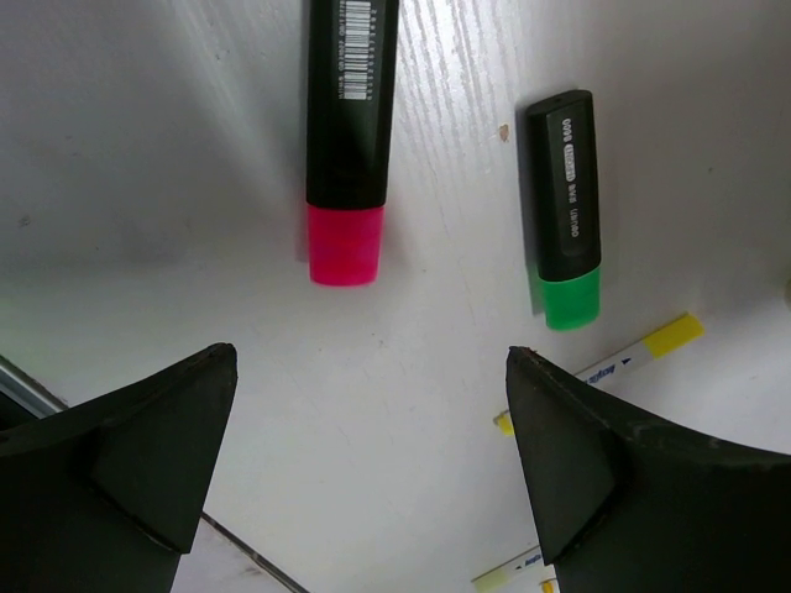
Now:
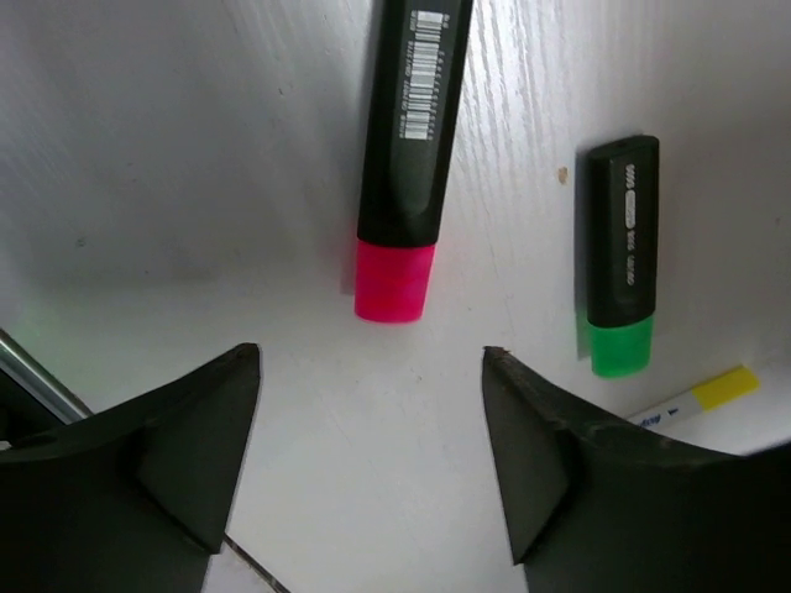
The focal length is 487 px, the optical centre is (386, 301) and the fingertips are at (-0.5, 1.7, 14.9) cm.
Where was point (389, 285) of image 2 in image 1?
[342, 249]
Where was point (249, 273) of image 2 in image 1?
[203, 248]
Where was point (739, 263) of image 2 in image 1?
[678, 213]
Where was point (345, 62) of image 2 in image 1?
[280, 24]
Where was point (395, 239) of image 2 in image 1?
[344, 202]
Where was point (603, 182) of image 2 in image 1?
[542, 137]
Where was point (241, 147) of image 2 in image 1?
[183, 117]
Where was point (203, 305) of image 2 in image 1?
[160, 285]
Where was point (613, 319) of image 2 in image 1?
[562, 272]
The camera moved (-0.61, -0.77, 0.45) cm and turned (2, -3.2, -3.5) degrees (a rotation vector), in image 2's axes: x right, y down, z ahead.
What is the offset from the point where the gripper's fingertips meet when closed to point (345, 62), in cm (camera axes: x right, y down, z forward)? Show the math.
In image 1: (280, 24)
Lens distortion: small
Corrected for the turn = (280, 24) rotated by (-2, 3.2, 3.5) degrees = (326, 44)
Parallax in x = 326 - 345 = -19 px
Pixels from centre = 326 - 386 = -60 px
Depth = (focal length * move right - pixels from centre * move ahead) / parallax = (487 * (-0.61) - (-60) * 0.45) / (-19) = (-297.07 - (-27)) / (-19) = -270.07 / (-19) = 14.2 cm
Right of the camera = (x - centre x) * depth / focal length = (345 - 386) * 14.2 / 487 = -1.2 cm
Down from the camera = (y - centre y) * depth / focal length = (62 - 301) * 14.2 / 487 = -7.0 cm
From the fingertips = (right, down, depth) - fingertips = (-1.2, -7.0, 14.2) - (-0.5, 1.7, 14.9) = (-0.7, -8.7, -0.7) cm
Between the fingers? no
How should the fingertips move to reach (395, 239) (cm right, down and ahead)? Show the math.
In image 1: (344, 202)
Lens distortion: small
Corrected for the turn = (344, 202) rotated by (-2, 3.2, 3.5) degrees = (377, 218)
Parallax in y = 218 - 239 = -21 px
Pixels from centre = 218 - 301 = -83 px
Depth = (focal length * move down - pixels from centre * move ahead) / parallax = (487 * (-0.77) - (-83) * 0.45) / (-21) = (-374.99 - (-37.35)) / (-21) = -337.64 / (-21) = 16.1 cm
Right of the camera = (x - centre x) * depth / focal length = (395 - 386) * 16.1 / 487 = 0.3 cm
Down from the camera = (y - centre y) * depth / focal length = (239 - 301) * 16.1 / 487 = -2.0 cm
From the fingertips = (right, down, depth) - fingertips = (0.3, -2.0, 16.1) - (-0.5, 1.7, 14.9) = (0.8, -3.7, 1.2) cm
Between the fingers? no
